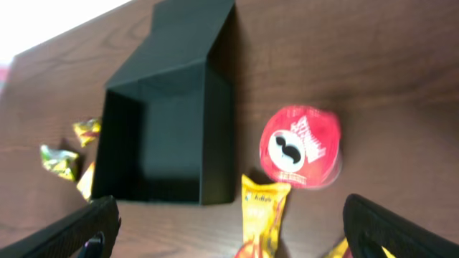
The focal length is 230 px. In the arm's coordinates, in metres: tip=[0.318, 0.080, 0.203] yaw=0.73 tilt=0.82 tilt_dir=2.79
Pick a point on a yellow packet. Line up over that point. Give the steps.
Yellow packet: pixel (263, 197)
Where the gripper would land: (307, 200)
Error right in the image ≈ -0.045 m
Error up in the image ≈ 0.003 m
Image right, in the arm's axes = (cos(yaw), sin(yaw)) = (cos(0.73), sin(0.73)) = (0.745, 0.667)
Image up, in the arm's axes = (-sin(yaw), cos(yaw)) = (-0.667, 0.745)
Move = error right × image right + error up × image up = -0.045 × (0.745, 0.667) + 0.003 × (-0.667, 0.745) = (-0.036, -0.028) m
Target = tip + move = (0.318, 0.080) + (-0.036, -0.028) = (0.282, 0.052) m
Length of the move = √((-0.036)² + (-0.028)²) = 0.046 m
Lined up before the move (within 0.02 m)? 0.046 ≥ 0.02, so no
